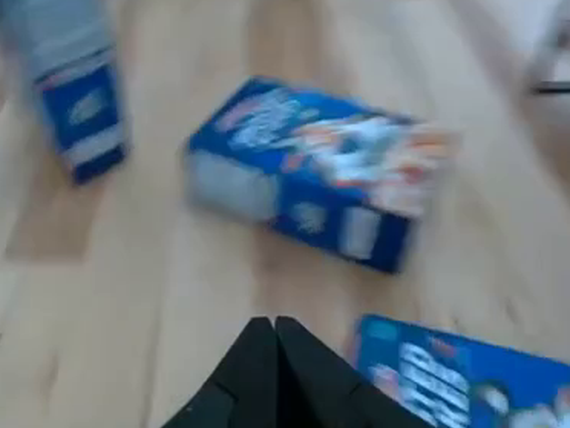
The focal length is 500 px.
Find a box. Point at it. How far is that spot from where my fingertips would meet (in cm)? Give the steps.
Where the fingertips would meet: pixel (269, 338), depth ≈ 10.9 cm
Box: pixel (317, 166), depth ≈ 23.7 cm
Ahead = object depth - fingertip depth = 23.7 - 10.9 = 12.8 cm
Right of the fingertips ≈ 3.6 cm
Down from the fingertips ≈ -6.0 cm
Distance = sqrt(ahead^2 + right^2 + down^2) = sqrt(12.8^2 + 3.6^2 + (-6.0)^2) = 14.6 cm
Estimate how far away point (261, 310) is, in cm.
23.7
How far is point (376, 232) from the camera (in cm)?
23.1
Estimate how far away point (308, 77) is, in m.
0.37
